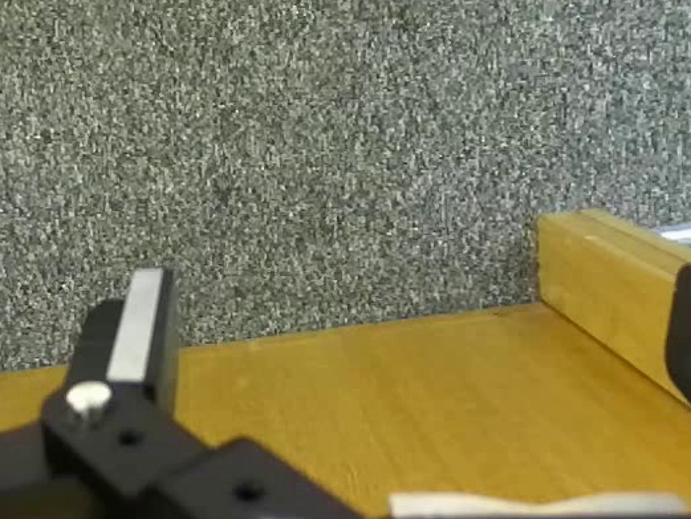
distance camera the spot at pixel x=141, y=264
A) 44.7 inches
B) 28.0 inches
A) 44.7 inches
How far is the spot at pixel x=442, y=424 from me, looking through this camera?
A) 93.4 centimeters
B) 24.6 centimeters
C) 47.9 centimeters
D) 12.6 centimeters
A) 93.4 centimeters
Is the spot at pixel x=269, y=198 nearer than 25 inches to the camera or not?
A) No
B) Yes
A) No
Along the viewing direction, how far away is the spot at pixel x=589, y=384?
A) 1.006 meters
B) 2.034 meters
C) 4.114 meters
A) 1.006 meters
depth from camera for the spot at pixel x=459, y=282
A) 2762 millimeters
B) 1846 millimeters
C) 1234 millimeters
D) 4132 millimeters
C) 1234 millimeters
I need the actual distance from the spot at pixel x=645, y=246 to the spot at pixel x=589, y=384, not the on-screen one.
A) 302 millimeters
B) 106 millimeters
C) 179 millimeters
C) 179 millimeters
